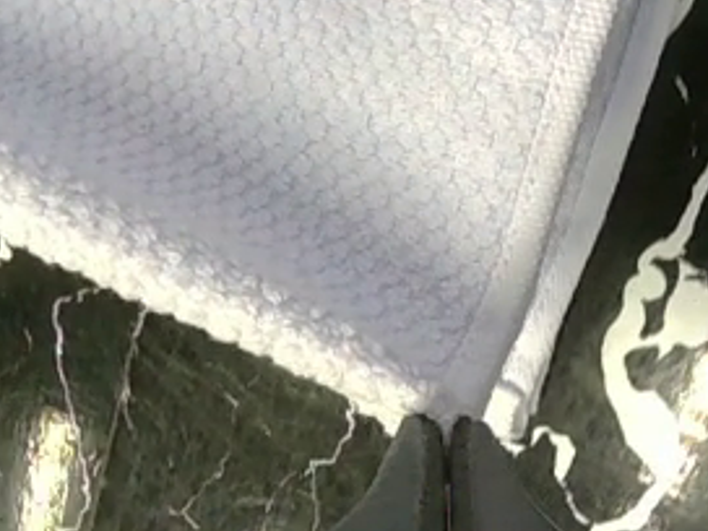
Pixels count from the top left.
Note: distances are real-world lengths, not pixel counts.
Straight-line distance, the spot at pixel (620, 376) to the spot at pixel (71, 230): 110 millimetres.
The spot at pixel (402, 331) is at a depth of 165 millimetres.
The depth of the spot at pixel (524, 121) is 175 millimetres.
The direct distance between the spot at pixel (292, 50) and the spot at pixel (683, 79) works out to 73 millimetres.
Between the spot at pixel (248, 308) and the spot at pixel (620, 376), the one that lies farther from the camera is the spot at pixel (620, 376).
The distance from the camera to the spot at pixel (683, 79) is 188 millimetres.
